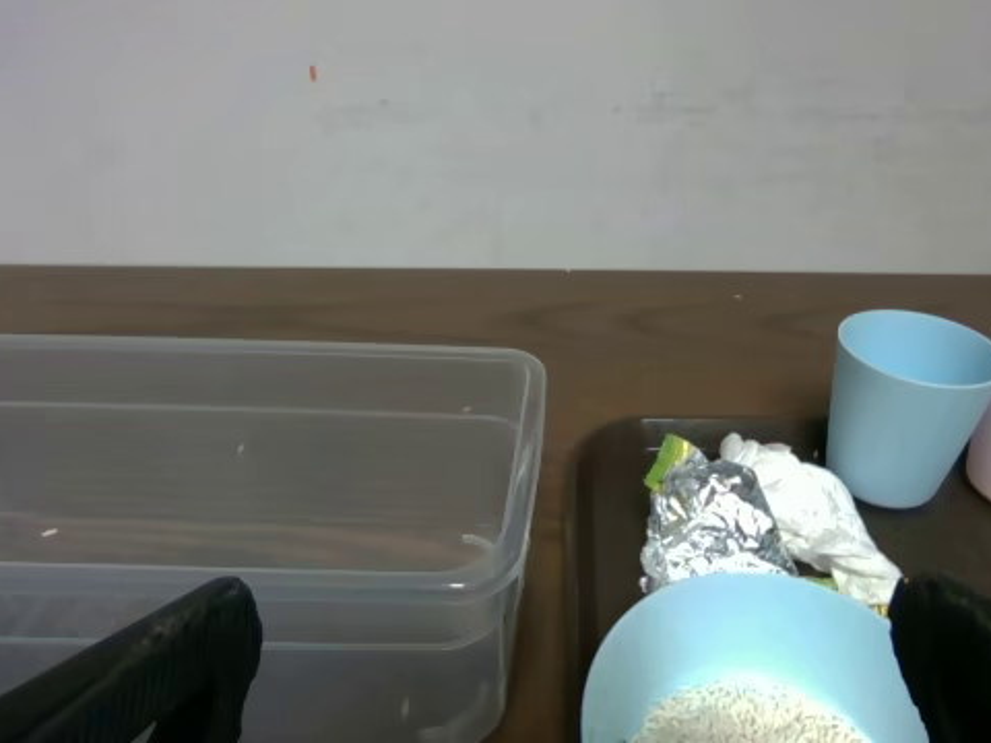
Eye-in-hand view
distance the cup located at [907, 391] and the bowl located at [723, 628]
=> 137 mm
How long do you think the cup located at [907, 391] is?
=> 99 mm
